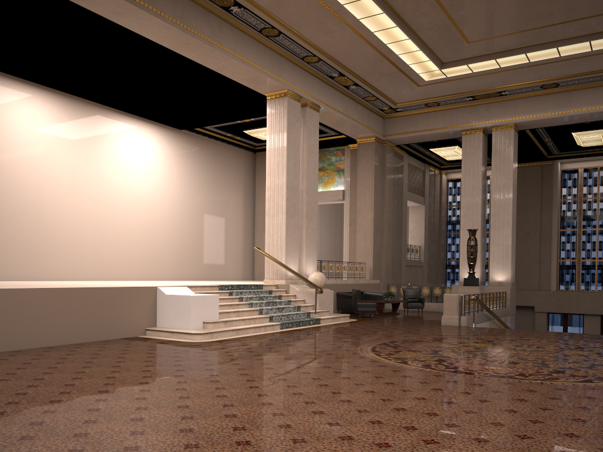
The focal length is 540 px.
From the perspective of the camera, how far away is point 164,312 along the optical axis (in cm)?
1073

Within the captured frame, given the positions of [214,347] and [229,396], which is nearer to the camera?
[229,396]

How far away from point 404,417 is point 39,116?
46.7 feet

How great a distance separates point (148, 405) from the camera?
4942mm

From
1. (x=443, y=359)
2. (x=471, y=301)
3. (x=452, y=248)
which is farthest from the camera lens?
(x=452, y=248)

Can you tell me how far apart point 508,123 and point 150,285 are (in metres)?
13.1

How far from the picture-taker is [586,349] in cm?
934

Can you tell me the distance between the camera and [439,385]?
19.9 feet

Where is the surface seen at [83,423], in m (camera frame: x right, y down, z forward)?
(-1.78, 1.61, 4.32)

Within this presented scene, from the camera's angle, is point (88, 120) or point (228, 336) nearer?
point (228, 336)

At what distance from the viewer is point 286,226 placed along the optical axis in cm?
1527

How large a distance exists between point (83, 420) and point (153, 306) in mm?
6468

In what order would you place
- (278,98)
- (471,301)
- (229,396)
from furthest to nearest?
(278,98) → (471,301) → (229,396)

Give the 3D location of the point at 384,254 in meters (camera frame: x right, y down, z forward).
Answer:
(3.12, 1.10, 20.52)

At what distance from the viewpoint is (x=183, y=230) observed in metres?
19.8

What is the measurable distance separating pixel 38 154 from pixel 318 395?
42.0 ft

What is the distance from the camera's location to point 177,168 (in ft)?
64.6

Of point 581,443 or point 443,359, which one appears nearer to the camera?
point 581,443

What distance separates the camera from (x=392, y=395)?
5.48m

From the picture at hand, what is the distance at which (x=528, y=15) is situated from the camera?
43.9 feet

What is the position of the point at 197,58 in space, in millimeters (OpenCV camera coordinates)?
(-2464, -3949, 13460)

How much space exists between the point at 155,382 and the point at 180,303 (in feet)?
15.0

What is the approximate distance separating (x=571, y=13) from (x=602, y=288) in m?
13.9
